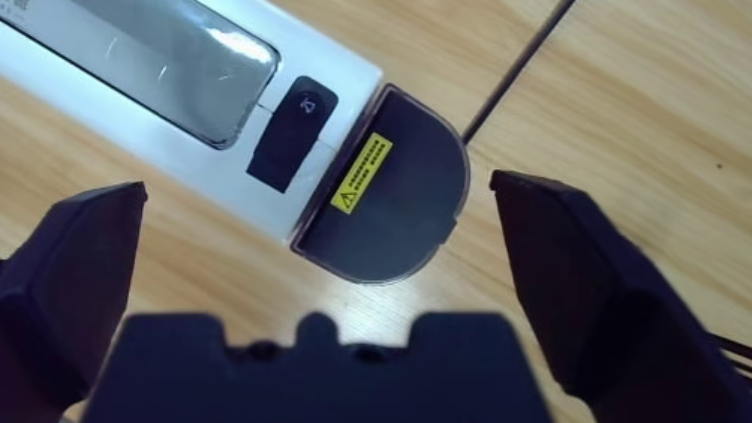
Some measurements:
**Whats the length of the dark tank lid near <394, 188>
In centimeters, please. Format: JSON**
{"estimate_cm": 10.0}

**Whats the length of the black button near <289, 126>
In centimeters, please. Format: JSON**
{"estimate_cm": 4.8}

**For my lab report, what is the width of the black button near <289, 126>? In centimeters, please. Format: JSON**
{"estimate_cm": 2.0}

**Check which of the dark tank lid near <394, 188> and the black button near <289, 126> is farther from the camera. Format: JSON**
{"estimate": "dark tank lid"}

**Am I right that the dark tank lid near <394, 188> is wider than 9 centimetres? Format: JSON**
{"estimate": false}

